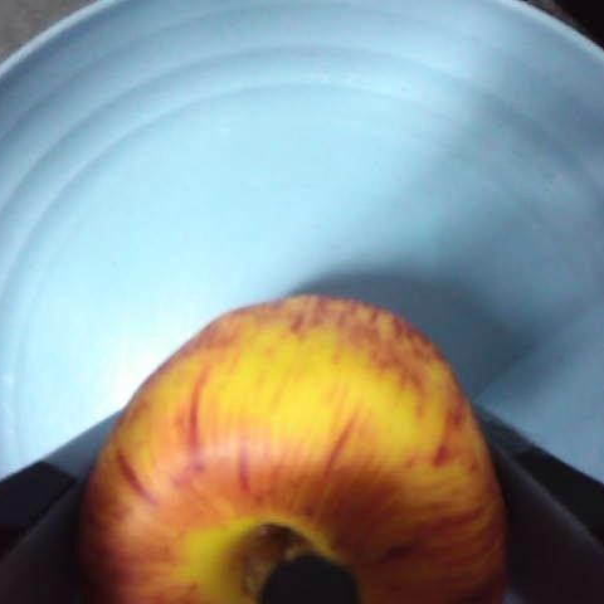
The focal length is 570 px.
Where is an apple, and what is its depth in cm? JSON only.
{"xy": [291, 441], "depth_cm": 7.2}
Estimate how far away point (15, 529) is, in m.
0.076
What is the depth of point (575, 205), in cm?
12.6
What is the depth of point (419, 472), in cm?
7.4
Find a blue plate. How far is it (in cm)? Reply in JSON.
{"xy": [264, 162], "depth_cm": 13.6}
